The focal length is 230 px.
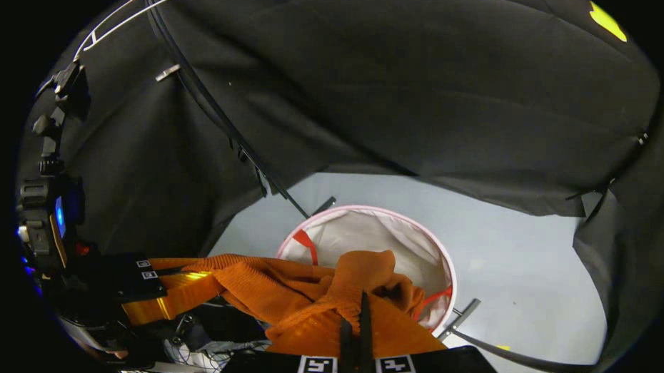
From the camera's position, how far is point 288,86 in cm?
69.8

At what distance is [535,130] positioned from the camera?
44.1cm

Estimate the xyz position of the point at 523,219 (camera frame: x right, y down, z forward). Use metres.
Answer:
(0.754, 0.141, 0.659)

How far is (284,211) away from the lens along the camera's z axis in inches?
45.98

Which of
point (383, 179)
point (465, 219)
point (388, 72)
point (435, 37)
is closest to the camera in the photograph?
point (435, 37)

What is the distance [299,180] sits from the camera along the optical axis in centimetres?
118.0

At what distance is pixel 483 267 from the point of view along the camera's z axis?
0.62 metres

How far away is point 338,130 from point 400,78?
344mm

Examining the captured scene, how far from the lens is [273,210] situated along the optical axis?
1.21 meters

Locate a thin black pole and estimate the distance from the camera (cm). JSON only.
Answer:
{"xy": [218, 110], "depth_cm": 54.5}

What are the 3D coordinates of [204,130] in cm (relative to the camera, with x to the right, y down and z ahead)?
(-59.6, -29.5, 91.3)

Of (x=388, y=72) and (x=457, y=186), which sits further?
(x=457, y=186)

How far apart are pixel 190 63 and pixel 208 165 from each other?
622 millimetres

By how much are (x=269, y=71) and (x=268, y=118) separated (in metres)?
0.25

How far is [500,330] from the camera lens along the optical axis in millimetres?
446

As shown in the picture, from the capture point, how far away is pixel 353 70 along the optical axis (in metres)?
0.55

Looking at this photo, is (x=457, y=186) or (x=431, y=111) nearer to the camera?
(x=431, y=111)

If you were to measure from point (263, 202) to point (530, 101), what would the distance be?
1329mm
